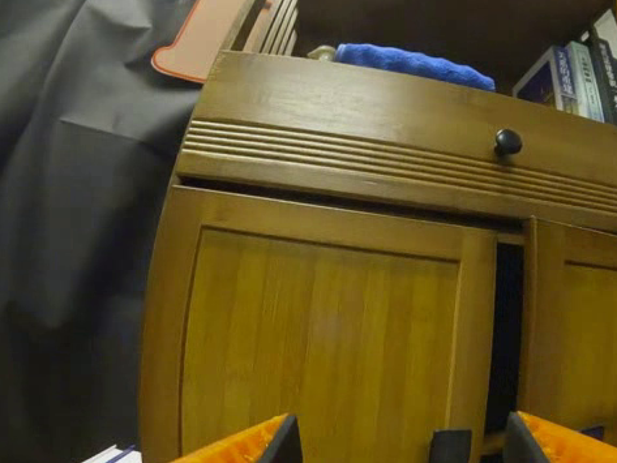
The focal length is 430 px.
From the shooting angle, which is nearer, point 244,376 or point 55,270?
point 244,376

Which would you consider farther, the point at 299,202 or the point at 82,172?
the point at 82,172

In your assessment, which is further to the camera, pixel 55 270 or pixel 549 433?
pixel 55 270

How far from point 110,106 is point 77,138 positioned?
0.092m

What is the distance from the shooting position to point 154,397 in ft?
0.895

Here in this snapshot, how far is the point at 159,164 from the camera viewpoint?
67.0 centimetres

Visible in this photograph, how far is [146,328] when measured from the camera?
285 mm

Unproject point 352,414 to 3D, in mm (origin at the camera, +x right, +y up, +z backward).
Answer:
(26, -153, -281)

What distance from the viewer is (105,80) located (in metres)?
0.657

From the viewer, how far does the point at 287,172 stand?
31.9 cm

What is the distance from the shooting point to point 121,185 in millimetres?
633

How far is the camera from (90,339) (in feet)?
1.922

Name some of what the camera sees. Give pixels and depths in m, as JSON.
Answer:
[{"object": "blue cloth", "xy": [410, 64], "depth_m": 0.382}, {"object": "drawer knob", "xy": [505, 142], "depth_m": 0.317}, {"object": "wooden shoe cabinet", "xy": [300, 127], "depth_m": 0.333}]

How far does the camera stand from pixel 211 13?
0.737m

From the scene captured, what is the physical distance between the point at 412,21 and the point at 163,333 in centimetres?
73.0

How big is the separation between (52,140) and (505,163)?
0.661 meters

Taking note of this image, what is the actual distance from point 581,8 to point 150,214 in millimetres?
856

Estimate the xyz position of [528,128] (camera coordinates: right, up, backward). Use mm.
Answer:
(206, 114, -345)
